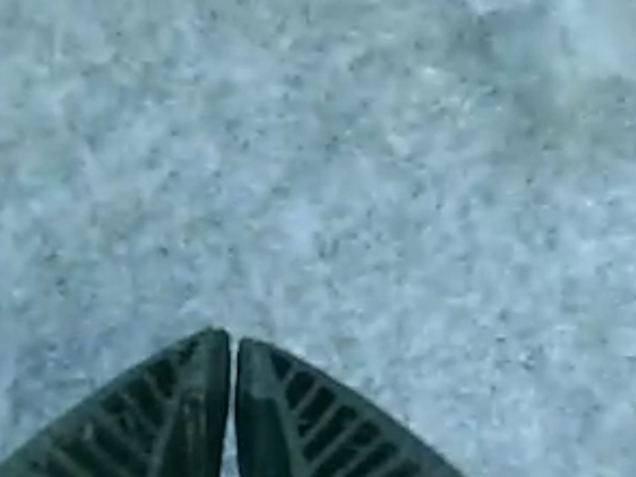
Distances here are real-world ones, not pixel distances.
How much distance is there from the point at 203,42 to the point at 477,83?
42mm

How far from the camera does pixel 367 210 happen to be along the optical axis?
14.4 centimetres

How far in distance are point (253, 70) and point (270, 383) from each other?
0.053 meters

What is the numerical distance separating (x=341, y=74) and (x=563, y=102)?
0.033m

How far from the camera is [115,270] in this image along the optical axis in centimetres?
14.4

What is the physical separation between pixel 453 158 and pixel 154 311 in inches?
1.96

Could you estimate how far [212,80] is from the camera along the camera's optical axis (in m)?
0.147

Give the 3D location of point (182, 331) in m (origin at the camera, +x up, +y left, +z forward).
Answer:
(-0.014, 0.020, 0.143)

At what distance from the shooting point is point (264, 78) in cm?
14.6

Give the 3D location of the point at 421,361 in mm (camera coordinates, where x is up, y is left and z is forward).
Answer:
(-18, -15, 141)

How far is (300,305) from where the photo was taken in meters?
0.143

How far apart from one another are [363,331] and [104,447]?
0.049 meters

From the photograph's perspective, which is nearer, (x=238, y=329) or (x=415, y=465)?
(x=415, y=465)

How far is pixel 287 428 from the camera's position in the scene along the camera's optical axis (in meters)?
0.107

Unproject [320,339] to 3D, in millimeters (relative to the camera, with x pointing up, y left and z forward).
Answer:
(-15, 0, 142)

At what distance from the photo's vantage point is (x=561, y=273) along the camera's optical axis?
0.465ft

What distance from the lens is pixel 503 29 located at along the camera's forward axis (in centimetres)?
14.6

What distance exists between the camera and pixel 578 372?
14.0 centimetres

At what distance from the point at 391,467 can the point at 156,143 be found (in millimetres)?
67
